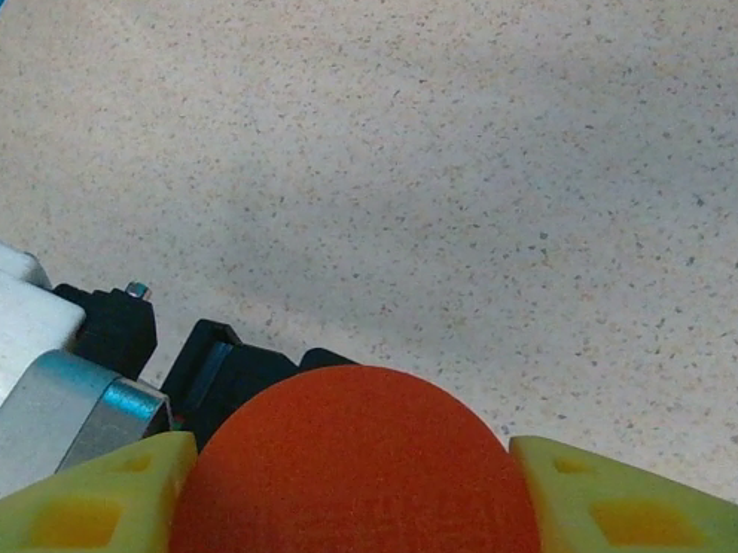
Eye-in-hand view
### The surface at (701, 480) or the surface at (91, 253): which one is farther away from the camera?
surface at (91, 253)

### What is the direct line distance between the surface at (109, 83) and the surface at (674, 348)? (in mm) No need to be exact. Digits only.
470

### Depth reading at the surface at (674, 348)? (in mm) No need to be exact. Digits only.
285

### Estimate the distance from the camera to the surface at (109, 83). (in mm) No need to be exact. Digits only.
490

